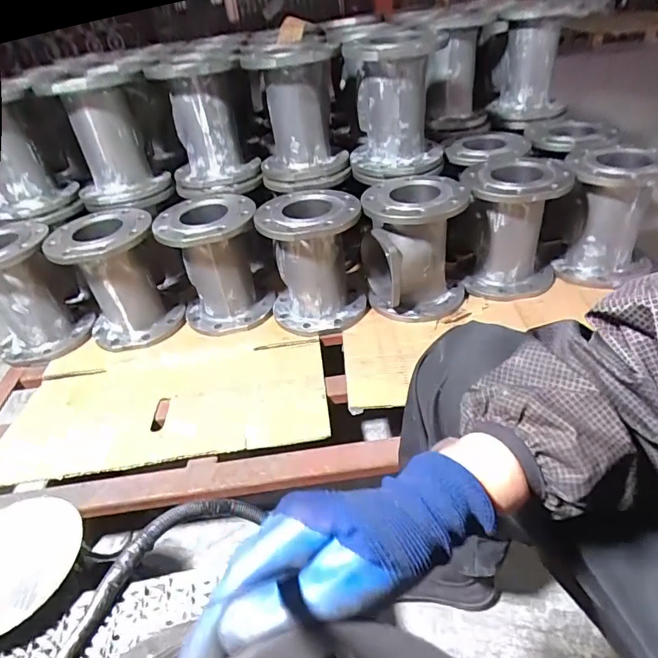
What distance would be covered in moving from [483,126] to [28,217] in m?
1.133

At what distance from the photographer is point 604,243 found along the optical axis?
970mm

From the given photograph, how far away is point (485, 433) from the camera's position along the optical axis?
28.7 cm

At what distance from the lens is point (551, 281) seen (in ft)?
3.418

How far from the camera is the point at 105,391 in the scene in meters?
0.983

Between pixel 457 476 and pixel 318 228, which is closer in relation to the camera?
pixel 457 476

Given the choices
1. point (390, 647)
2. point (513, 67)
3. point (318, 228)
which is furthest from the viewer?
point (513, 67)

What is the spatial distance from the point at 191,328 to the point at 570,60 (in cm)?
242.1

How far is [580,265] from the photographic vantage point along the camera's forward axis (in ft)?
3.372

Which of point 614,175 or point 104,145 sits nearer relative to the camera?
point 614,175

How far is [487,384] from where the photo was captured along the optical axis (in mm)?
318

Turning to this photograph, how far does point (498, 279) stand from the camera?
1.025 metres

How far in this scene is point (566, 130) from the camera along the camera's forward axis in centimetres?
107.9

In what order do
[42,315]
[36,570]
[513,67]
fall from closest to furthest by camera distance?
[36,570] < [42,315] < [513,67]

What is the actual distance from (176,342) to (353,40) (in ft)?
2.290

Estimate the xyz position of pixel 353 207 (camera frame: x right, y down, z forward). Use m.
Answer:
(0.049, -0.242, 0.895)

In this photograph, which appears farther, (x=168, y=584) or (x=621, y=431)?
(x=168, y=584)

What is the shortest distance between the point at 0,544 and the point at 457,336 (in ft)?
1.925

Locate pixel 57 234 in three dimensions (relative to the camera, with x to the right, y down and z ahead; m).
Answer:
(-0.554, -0.194, 0.918)

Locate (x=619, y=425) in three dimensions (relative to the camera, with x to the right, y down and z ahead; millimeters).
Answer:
(169, 56, 262)

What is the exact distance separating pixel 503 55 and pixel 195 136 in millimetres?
846

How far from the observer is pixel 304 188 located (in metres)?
0.995

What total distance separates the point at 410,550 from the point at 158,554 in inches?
26.50
